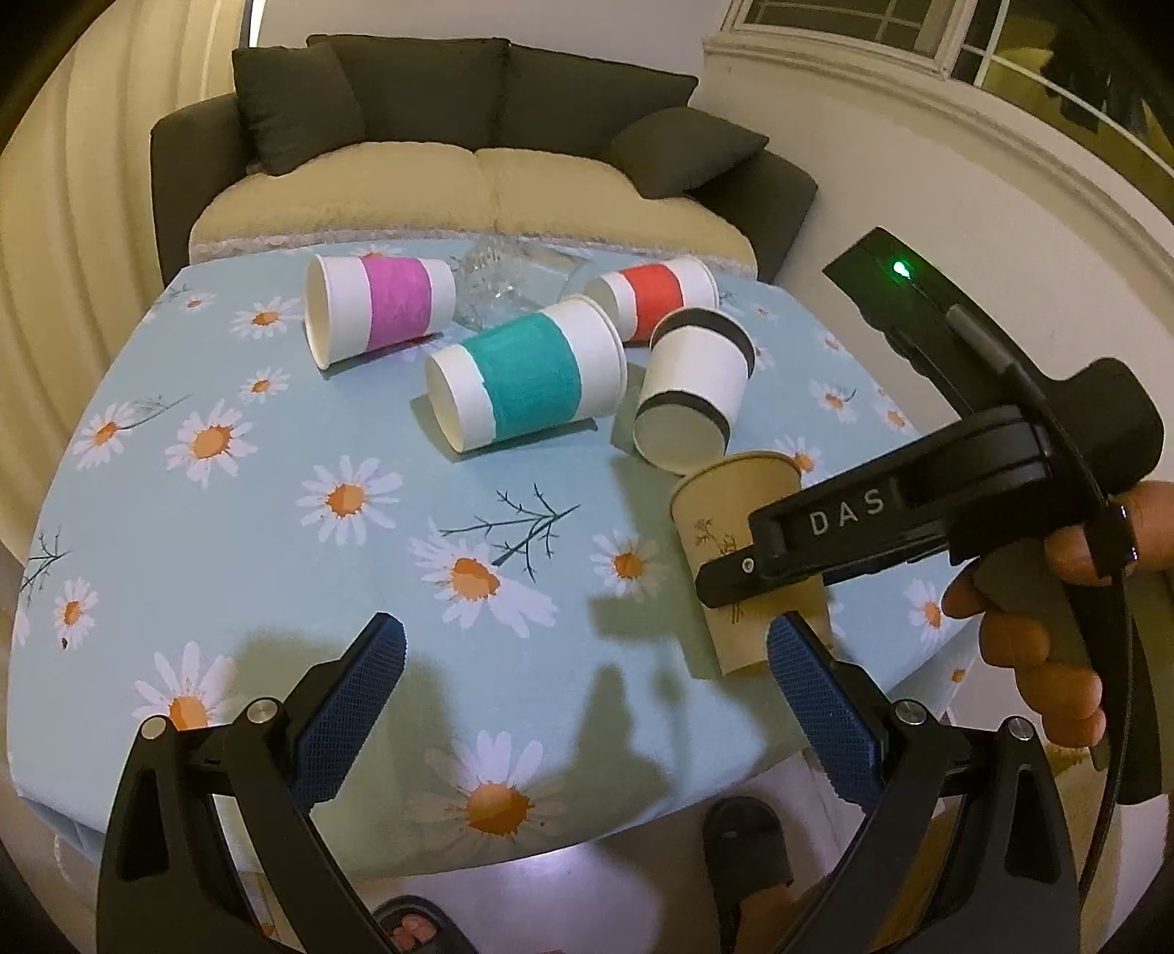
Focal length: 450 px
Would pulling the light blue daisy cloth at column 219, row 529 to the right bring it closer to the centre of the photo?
yes
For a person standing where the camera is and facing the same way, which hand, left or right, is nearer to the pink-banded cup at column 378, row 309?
left
